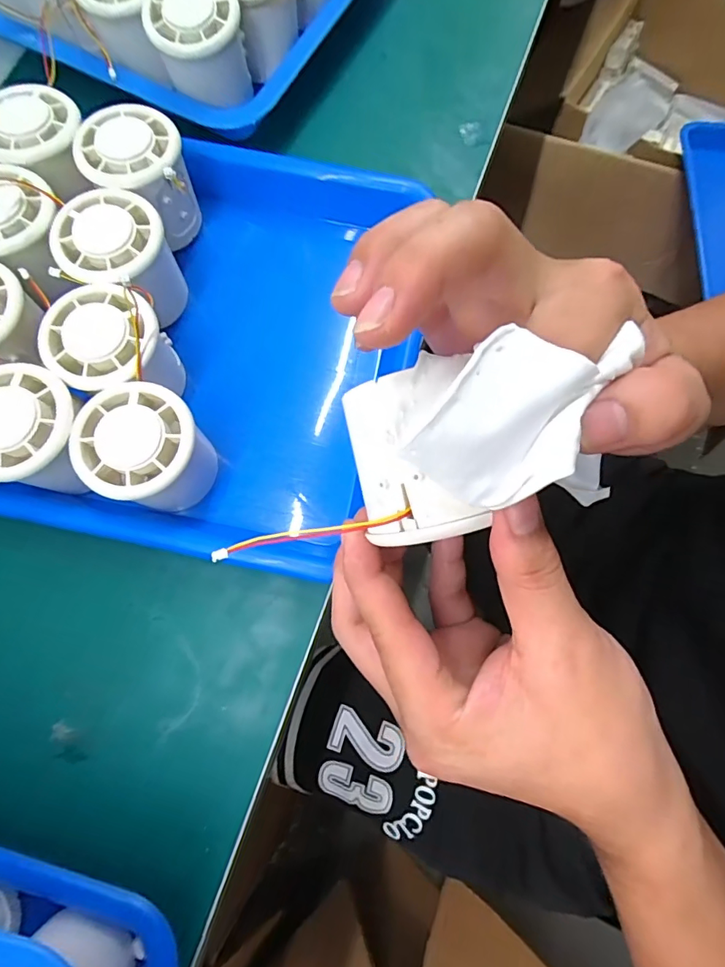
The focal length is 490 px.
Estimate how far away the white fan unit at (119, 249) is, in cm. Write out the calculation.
Edges: (52, 221), (188, 295)
Physical size ~ 9.0 cm
Size in the image = sqrt((188 - 52)**2 + (295 - 221)**2) = 155 px
Distance from the camera = focal length * physical size / size in the image = 490 * 9.0 / 155 = 28.5 cm
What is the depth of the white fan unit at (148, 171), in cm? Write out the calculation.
Edges: (81, 124), (201, 225)
Physical size ~ 9.5 cm
Size in the image = sqrt((201 - 81)**2 + (225 - 124)**2) = 157 px
Distance from the camera = focal length * physical size / size in the image = 490 * 9.5 / 157 = 29.6 cm
